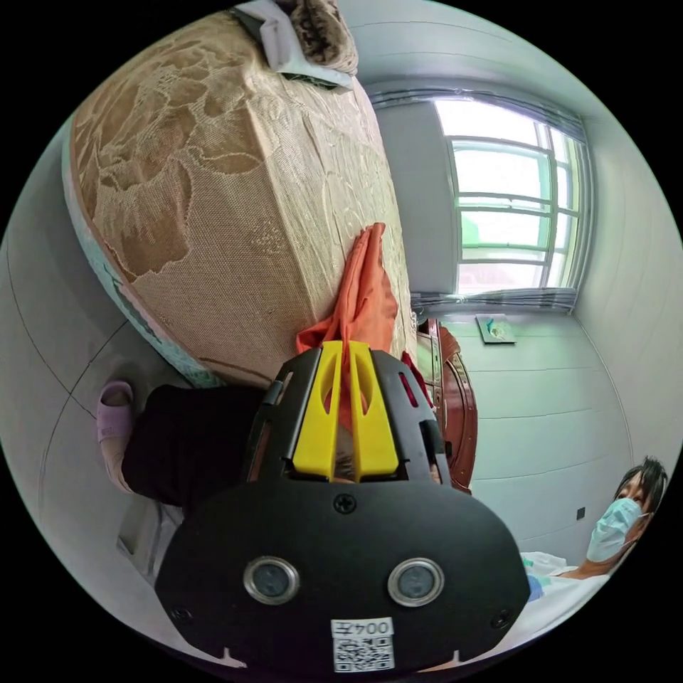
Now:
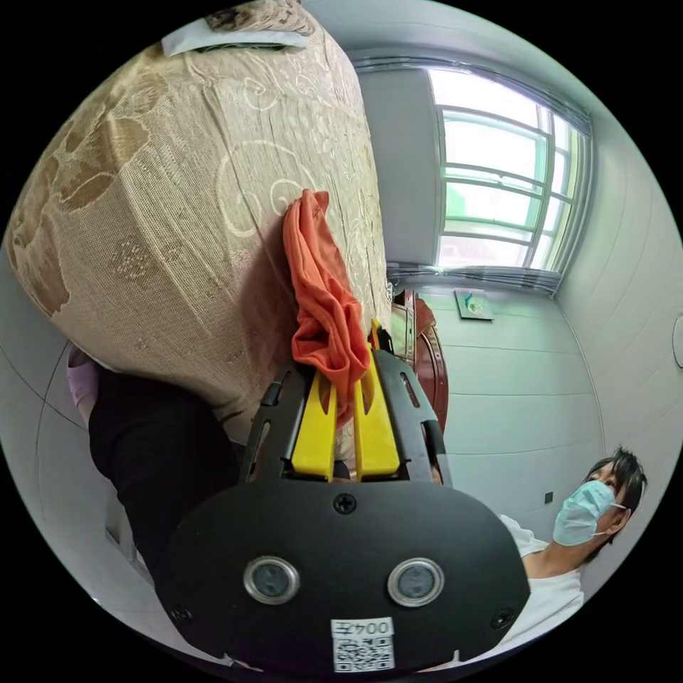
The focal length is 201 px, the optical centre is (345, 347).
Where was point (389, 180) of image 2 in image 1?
[407, 213]
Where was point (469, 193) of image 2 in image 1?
[481, 220]
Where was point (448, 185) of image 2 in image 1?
[462, 214]
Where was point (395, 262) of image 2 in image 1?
[417, 292]
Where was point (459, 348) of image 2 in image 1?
[485, 373]
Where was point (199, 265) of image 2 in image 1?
[316, 260]
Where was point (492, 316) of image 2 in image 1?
[514, 338]
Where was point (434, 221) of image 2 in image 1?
[452, 250]
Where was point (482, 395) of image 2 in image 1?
[510, 418]
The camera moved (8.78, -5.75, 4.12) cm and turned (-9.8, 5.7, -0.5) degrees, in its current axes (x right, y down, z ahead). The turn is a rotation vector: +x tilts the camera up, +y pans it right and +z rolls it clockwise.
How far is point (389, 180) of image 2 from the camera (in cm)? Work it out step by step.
In image 1: (407, 213)
Lens distortion: too large to triangulate
Depth by eye: about 192.0 cm
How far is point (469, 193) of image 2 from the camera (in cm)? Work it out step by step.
In image 1: (481, 220)
Lens distortion: too large to triangulate
Depth by eye: about 189.2 cm
